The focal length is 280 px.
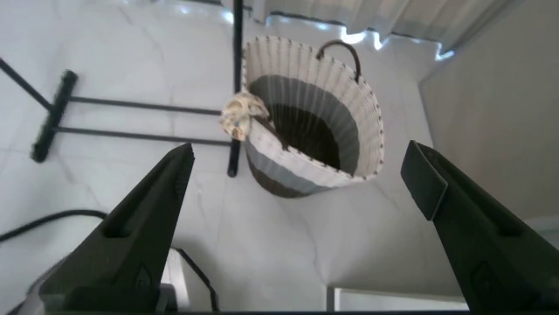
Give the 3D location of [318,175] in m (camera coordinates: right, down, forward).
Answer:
(0.112, 0.047, 0.771)

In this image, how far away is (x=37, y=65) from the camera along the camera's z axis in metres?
1.195

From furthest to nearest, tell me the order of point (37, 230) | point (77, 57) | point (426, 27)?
point (426, 27) > point (77, 57) > point (37, 230)

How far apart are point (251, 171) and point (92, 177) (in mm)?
600

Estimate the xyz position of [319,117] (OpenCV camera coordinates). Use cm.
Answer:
(16.1, -15.5, 108.4)

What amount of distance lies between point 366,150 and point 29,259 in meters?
1.149

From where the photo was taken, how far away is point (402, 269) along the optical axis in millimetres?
1092

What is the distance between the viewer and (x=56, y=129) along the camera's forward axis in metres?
1.085

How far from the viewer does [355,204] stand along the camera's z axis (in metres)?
1.163

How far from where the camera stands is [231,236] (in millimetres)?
1048

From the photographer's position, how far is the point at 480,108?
1131 millimetres

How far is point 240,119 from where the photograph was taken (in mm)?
707

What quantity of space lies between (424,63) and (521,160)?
782 mm

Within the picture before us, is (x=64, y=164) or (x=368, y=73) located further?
(x=368, y=73)

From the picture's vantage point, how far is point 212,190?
1103 millimetres

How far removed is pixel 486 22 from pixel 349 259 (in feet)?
4.317

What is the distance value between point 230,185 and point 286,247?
322 millimetres

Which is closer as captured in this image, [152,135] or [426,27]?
[152,135]

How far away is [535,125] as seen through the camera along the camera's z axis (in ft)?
3.021

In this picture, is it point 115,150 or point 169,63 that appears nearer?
point 115,150

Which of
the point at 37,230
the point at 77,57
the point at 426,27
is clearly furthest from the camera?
the point at 426,27

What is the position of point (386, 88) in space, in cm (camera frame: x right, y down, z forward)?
(55.4, -35.2, 142.6)

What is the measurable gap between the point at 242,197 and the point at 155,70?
0.709m
